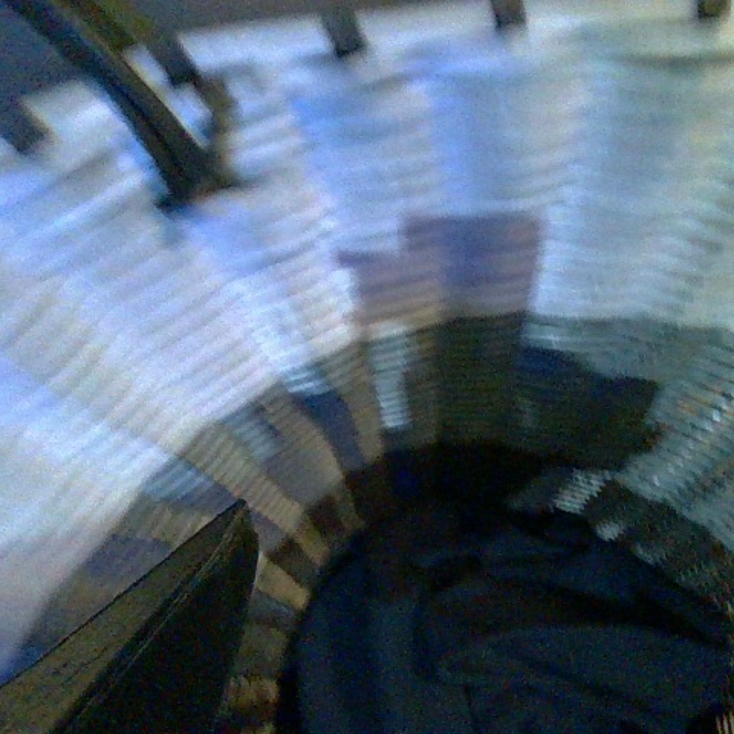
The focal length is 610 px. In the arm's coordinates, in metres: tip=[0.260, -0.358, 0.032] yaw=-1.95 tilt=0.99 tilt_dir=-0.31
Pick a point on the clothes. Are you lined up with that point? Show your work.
Clothes: pixel (516, 643)
Spot straight below the gripper: (496, 625)
Error right in the image ≈ 0.010 m
Error up in the image ≈ -0.009 m
Image right, in the arm's axes = (cos(yaw), sin(yaw)) = (cos(-1.95), sin(-1.95)) = (-0.370, -0.929)
Image up, in the arm's axes = (-sin(yaw), cos(yaw)) = (0.929, -0.370)
Move = error right * image right + error up * image up = 0.010 * (-0.370, -0.929) + (-0.009) * (0.929, -0.370) = (-0.012, -0.006) m
Goal = tip + move = (0.260, -0.358) + (-0.012, -0.006) = (0.248, -0.364) m
Length of the move = sqrt((-0.012)^2 + (-0.006)^2) = 0.013 m
Lined up (within 0.02 m)? 0.013 < 0.02, so yes
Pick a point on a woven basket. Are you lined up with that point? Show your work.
Woven basket: pixel (687, 308)
Spot straight below the gripper: (496, 625)
Error right in the image ≈ 0.084 m
Error up in the image ≈ 0.115 m
Image right, in the arm's axes = (cos(yaw), sin(yaw)) = (cos(-1.95), sin(-1.95)) = (-0.370, -0.929)
Image up, in the arm's axes = (-sin(yaw), cos(yaw)) = (0.929, -0.370)
Move = error right * image right + error up * image up = 0.084 * (-0.370, -0.929) + 0.115 * (0.929, -0.370) = (0.076, -0.121) m
Goal = tip + move = (0.260, -0.358) + (0.076, -0.121) = (0.336, -0.479) m
Length of the move = sqrt(0.076^2 + (-0.121)^2) = 0.143 m
Lined up (within 0.02 m)? 0.143 >= 0.02, so no
